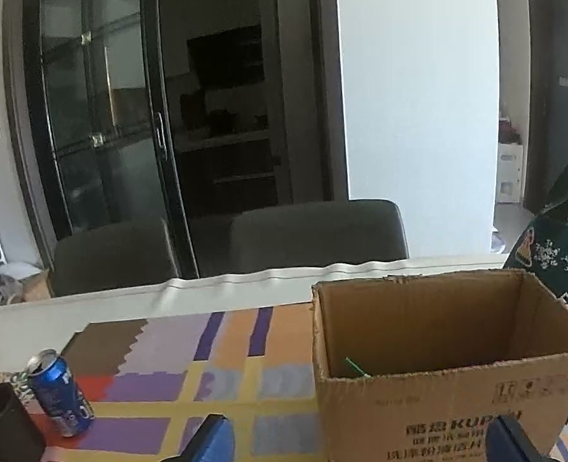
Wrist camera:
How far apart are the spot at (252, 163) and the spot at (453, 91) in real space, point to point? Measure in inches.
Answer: 87.9 in
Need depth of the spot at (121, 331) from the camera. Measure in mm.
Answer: 664 mm
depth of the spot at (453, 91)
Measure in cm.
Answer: 131.3 cm
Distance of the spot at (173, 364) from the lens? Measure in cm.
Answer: 54.6 cm
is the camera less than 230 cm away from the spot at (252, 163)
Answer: no
